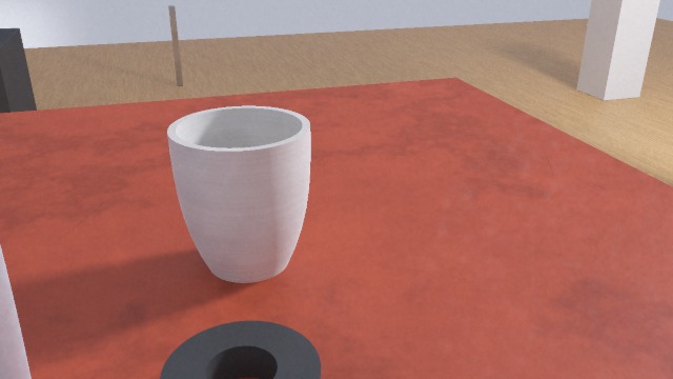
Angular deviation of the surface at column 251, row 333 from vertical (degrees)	90
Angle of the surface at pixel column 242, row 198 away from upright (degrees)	4
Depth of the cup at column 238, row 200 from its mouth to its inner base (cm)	8.9
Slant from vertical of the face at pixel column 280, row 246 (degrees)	16
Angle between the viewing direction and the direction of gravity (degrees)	66
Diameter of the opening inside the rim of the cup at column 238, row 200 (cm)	7.3
